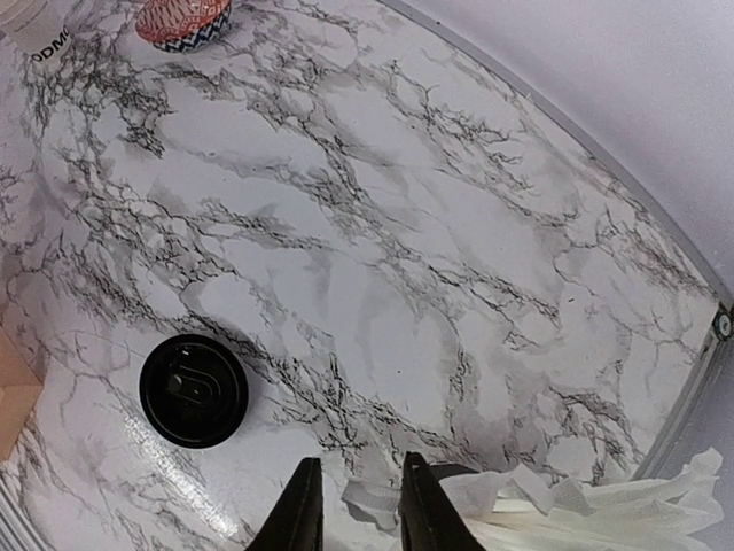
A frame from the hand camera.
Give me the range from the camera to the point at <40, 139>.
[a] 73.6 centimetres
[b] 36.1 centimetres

[b]

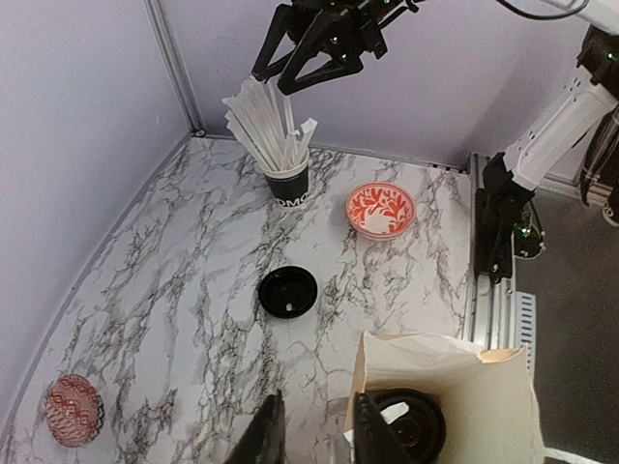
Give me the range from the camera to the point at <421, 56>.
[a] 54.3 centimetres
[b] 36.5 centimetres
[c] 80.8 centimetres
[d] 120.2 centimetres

[a]

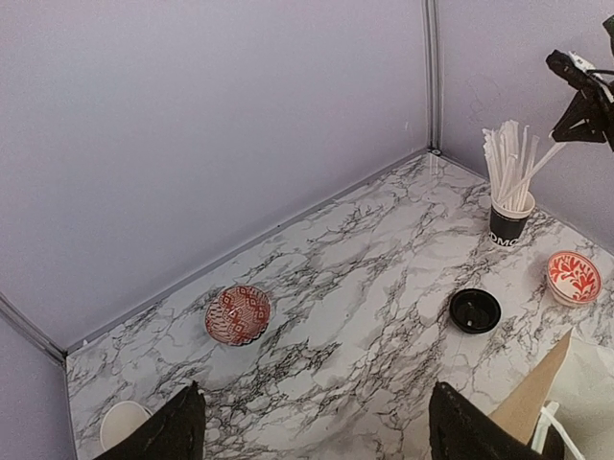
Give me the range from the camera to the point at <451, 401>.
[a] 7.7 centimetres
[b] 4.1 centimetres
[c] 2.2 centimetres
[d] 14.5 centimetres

[a]

